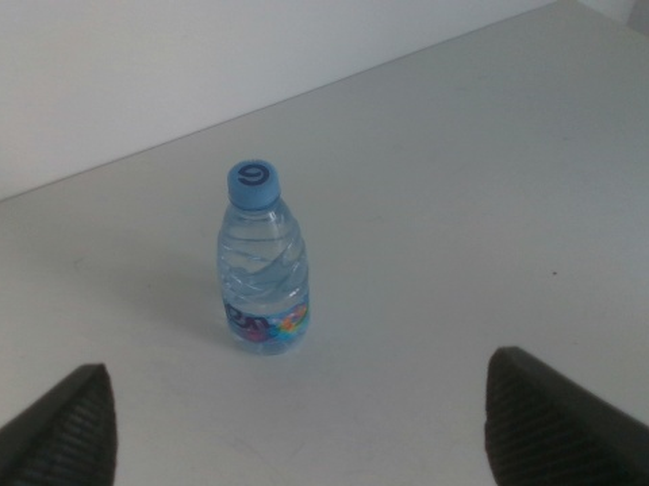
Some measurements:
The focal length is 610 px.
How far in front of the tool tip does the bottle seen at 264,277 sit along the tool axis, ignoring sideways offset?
27 cm
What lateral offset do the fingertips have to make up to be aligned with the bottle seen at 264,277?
left: 2 cm
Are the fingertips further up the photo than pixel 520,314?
no
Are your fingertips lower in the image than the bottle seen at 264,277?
yes
